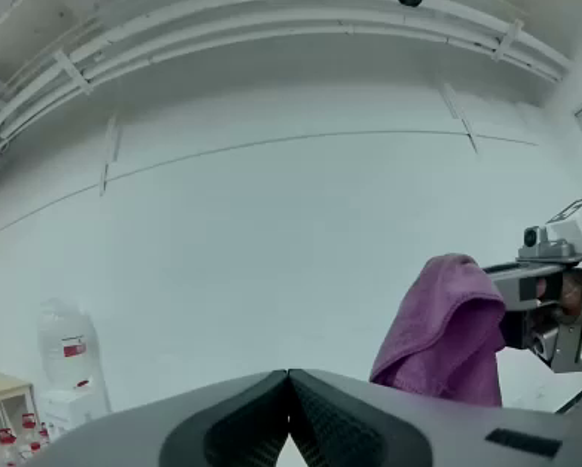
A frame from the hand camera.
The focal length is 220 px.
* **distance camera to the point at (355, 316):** 1.012 meters.
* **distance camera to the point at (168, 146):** 1.332 meters.
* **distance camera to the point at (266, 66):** 1.554 meters.
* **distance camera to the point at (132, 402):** 0.868 meters.
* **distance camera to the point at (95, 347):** 0.956 meters.
